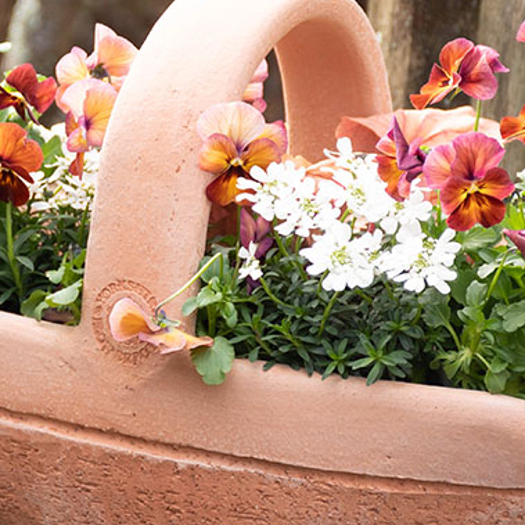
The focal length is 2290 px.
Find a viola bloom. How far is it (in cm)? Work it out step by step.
Position in the image: (236, 147)
Edges: (211, 201), (255, 108)
Span in the image = √((255 − 211)² + (201 − 108)²) = 103 px
Physical span ≈ 4.1 cm
Distance from the camera = focal length × physical span / span in the image = 2290 × 4.1 / 103 = 91.2 cm
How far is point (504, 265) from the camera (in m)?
0.92
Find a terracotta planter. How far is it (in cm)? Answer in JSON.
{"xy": [258, 435], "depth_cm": 92.7}
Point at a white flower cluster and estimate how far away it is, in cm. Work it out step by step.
Position in the image: (349, 225)
Edges: (241, 183), (452, 266)
Span in the image = √((452 − 241)² + (266 − 183)²) = 227 px
Physical span ≈ 9.0 cm
Distance from the camera = focal length × physical span / span in the image = 2290 × 9.0 / 227 = 90.8 cm
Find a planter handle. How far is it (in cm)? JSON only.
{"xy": [190, 86], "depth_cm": 91.3}
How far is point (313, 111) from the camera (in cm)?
110.5
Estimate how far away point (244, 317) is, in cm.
94.2
